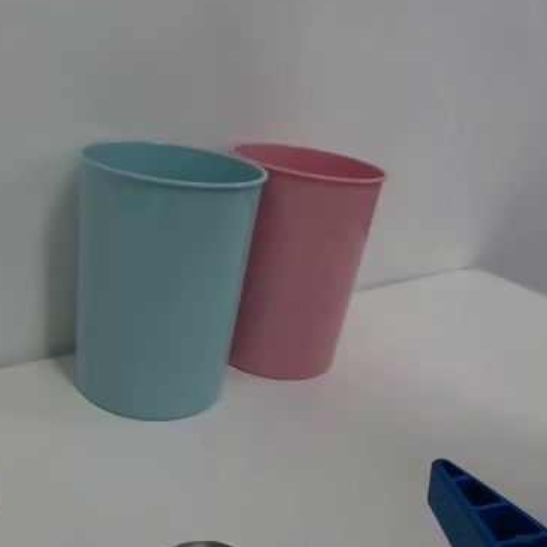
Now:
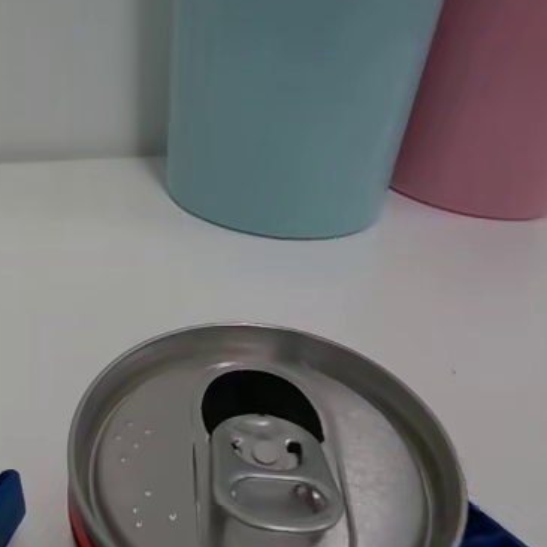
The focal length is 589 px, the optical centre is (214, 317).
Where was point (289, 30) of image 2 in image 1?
[160, 307]
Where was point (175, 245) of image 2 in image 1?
[95, 435]
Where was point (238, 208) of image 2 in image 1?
[133, 403]
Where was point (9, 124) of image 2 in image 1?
out of view
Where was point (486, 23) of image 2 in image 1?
[271, 274]
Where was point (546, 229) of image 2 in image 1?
[324, 383]
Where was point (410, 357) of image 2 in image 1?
[251, 497]
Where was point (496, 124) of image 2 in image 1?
[285, 327]
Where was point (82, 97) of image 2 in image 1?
[8, 325]
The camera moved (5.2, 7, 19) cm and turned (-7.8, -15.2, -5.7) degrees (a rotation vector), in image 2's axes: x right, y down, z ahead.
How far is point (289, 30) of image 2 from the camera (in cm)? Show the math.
In image 1: (160, 307)
Lens distortion: small
Corrected for the turn = (160, 307) rotated by (7.8, 15.2, 5.7) degrees = (323, 228)
Parallax in y = 228 - 30 = 198 px
Pixels from centre = 228 - 317 = -89 px
Depth = (focal length · move down - pixels from centre · move ahead) / parallax = (589 · 7 - (-89) · 19) / 198 = (4123 - (-1691)) / 198 = 5814 / 198 = 29.4 cm
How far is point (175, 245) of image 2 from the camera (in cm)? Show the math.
In image 1: (95, 435)
Lens distortion: small
Corrected for the turn = (95, 435) rotated by (7.8, 15.2, 5.7) degrees = (247, 347)
Parallax in y = 347 - 245 = 102 px
Pixels from centre = 347 - 317 = 30 px
Depth = (focal length · move down - pixels from centre · move ahead) / parallax = (589 · 7 - 30 · 19) / 102 = (4123 - 570) / 102 = 3553 / 102 = 34.8 cm
